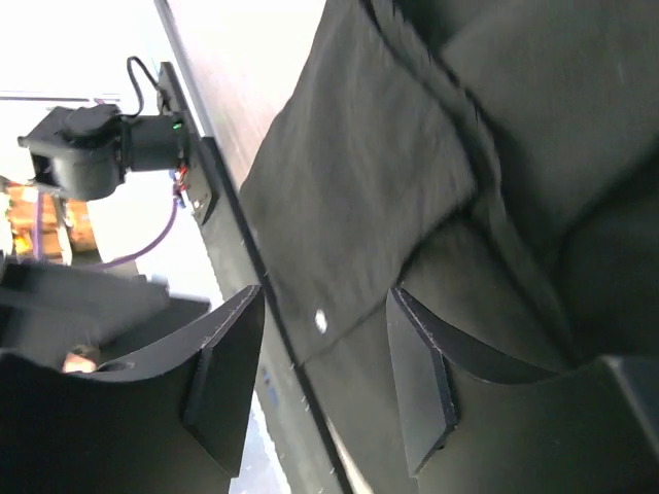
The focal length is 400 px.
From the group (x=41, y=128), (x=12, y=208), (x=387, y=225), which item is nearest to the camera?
(x=387, y=225)

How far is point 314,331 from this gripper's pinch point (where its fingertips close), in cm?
11.7

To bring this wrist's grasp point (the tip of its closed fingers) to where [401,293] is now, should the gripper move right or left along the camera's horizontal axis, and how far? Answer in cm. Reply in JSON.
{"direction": "right", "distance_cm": 2.6}

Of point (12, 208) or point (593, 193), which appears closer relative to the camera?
point (593, 193)

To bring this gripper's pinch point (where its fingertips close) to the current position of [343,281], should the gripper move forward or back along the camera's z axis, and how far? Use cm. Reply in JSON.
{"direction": "forward", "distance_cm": 7.1}

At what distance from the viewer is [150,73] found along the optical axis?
540 mm

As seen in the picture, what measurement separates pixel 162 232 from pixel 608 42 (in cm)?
64.9

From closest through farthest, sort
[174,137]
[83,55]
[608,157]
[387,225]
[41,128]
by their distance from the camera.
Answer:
1. [608,157]
2. [387,225]
3. [41,128]
4. [174,137]
5. [83,55]

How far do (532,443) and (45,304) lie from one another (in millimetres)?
238

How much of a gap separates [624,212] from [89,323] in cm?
23.7

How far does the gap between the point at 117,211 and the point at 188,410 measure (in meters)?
1.055

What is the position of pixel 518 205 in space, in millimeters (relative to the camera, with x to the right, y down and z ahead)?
(62, -14, 132)

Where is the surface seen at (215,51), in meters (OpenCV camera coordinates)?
(-0.106, -0.180, 0.370)

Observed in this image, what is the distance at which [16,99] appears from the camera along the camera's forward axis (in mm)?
641

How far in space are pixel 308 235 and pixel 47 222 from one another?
12.646ft

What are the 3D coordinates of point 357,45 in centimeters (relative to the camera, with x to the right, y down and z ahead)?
(1.2, -9.3, 18.7)

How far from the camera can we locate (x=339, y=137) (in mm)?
209

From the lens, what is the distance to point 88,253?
340.6 centimetres

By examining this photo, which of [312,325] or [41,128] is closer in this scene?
[312,325]

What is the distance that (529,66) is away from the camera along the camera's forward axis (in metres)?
0.120

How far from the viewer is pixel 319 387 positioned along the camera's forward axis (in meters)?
0.276

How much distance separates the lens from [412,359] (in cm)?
10.2

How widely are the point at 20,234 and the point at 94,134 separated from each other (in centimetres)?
367.7

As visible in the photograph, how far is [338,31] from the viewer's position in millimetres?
197

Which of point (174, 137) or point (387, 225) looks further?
point (174, 137)

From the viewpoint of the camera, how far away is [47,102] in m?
0.665

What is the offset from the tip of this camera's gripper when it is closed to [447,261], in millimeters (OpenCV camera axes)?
(50, -12, 15)
